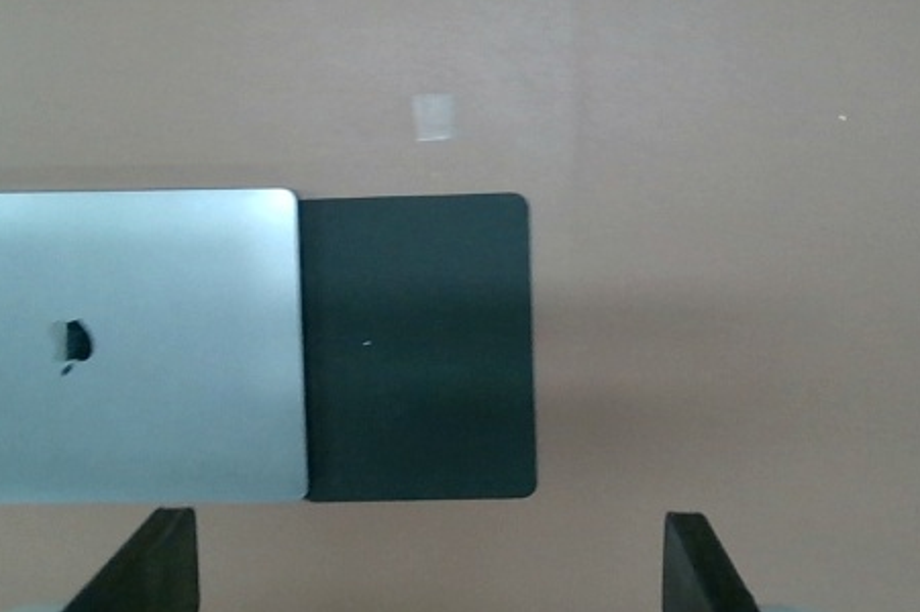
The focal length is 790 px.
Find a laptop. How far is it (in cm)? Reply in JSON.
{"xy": [64, 345], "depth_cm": 52.0}
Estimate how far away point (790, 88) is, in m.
0.510
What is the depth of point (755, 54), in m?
0.508
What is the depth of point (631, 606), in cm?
53.9
